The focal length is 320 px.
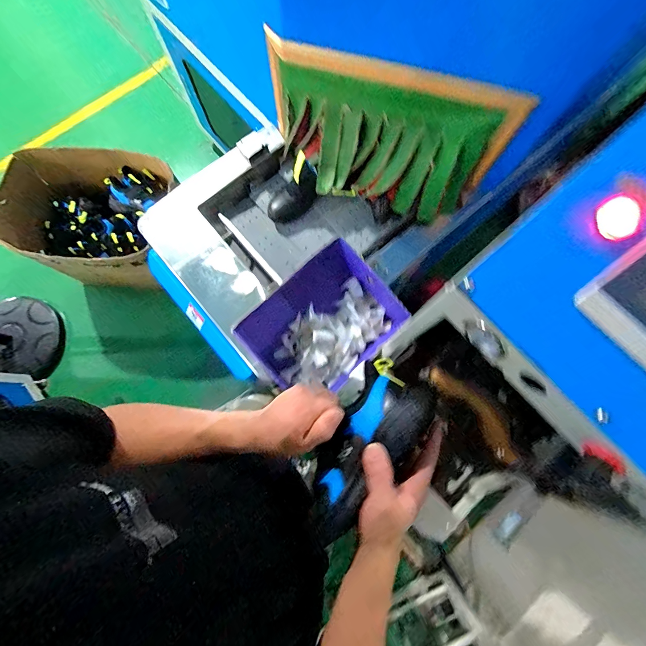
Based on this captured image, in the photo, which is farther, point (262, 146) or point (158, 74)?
point (158, 74)

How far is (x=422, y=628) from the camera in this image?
108.3 cm

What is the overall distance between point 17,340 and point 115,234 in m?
0.769

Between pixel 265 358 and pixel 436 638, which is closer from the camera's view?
pixel 265 358

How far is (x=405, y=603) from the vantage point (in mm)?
1111

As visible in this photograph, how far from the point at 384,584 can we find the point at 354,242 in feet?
2.577

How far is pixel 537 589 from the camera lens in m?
0.942

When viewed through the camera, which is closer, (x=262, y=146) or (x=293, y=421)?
(x=293, y=421)

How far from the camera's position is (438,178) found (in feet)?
2.700

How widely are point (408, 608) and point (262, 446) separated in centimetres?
112.8

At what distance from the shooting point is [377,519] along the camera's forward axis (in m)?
0.369

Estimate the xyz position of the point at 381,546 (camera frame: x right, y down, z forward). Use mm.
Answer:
(69, 264, 382)

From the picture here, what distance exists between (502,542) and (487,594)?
18.2 cm

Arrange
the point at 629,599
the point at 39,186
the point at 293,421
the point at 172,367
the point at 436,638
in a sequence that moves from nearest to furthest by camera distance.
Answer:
the point at 293,421, the point at 629,599, the point at 436,638, the point at 39,186, the point at 172,367

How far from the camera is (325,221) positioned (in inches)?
36.96

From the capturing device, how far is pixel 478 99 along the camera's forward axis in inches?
27.86

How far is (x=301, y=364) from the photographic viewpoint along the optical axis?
762 mm

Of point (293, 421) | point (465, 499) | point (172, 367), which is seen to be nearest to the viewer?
point (293, 421)

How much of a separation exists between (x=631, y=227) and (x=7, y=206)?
1.814 meters

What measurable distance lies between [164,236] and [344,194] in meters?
0.551

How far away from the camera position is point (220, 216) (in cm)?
91.8

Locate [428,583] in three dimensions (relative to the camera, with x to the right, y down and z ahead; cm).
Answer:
(37.7, 92.8, 115.3)

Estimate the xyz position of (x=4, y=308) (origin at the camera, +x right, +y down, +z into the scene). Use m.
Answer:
(-1.529, -0.070, 1.554)
